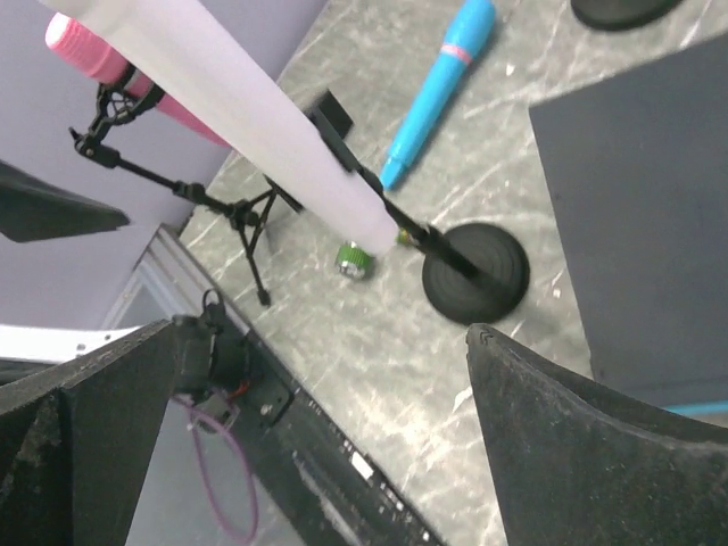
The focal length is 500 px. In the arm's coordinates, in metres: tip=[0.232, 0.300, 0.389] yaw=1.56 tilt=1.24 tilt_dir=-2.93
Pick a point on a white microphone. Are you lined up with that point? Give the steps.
White microphone: pixel (167, 34)
Spot straight below the gripper: (559, 395)
Gap right in the image ≈ -0.041 m
Gap up in the image ≈ 0.104 m
Image right, in the arm's axes = (cos(yaw), sin(yaw)) = (cos(1.56), sin(1.56)) = (0.011, 1.000)
Image up, in the arm's axes = (-sin(yaw), cos(yaw)) = (-1.000, 0.011)
Move = gap right × image right + gap up × image up = -0.041 × (0.011, 1.000) + 0.104 × (-1.000, 0.011) = (-0.104, -0.040) m
New position = tip + move = (0.232, 0.300) + (-0.104, -0.040) = (0.128, 0.260) m
Length of the move = √((-0.104)² + (-0.040)²) = 0.111 m
Lined up (within 0.02 m)? 0.111 ≥ 0.02, so no
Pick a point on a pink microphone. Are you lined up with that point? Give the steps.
Pink microphone: pixel (83, 50)
Spot straight below the gripper: (559, 395)
Gap right in the image ≈ -0.282 m
Gap up in the image ≈ 0.274 m
Image right, in the arm's axes = (cos(yaw), sin(yaw)) = (cos(1.56), sin(1.56)) = (0.011, 1.000)
Image up, in the arm's axes = (-sin(yaw), cos(yaw)) = (-1.000, 0.011)
Move = gap right × image right + gap up × image up = -0.282 × (0.011, 1.000) + 0.274 × (-1.000, 0.011) = (-0.277, -0.279) m
New position = tip + move = (0.232, 0.300) + (-0.277, -0.279) = (-0.045, 0.021) m
Length of the move = √((-0.277)² + (-0.279)²) = 0.393 m
Lined up (within 0.02 m)? 0.393 ≥ 0.02, so no
